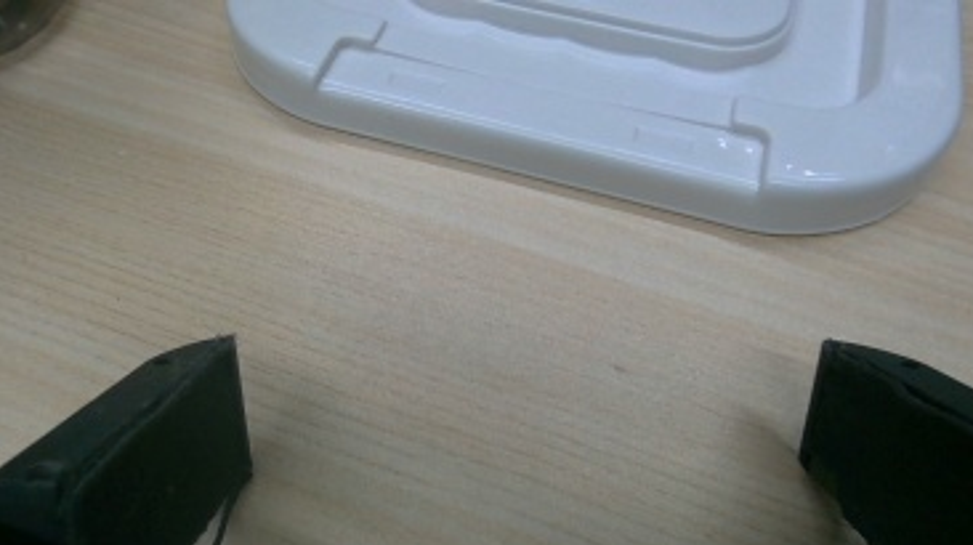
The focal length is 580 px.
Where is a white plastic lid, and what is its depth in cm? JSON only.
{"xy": [753, 112], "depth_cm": 11.7}
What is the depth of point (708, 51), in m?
0.13
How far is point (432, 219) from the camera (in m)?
0.12
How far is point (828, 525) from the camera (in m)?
0.09
